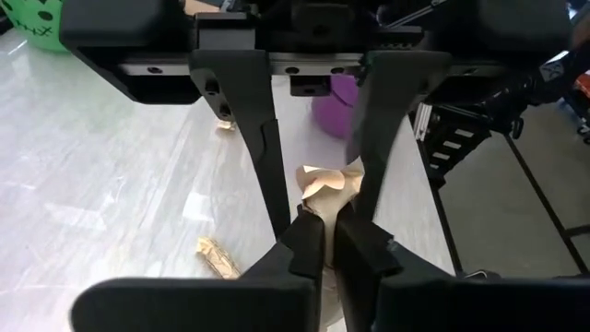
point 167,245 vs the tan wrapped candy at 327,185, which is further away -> Point 167,245
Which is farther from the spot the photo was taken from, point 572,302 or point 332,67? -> Point 332,67
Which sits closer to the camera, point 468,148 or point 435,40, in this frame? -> Point 435,40
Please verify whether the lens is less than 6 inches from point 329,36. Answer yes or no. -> Yes
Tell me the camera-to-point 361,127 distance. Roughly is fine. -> 4 inches
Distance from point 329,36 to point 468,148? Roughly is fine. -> 29 inches
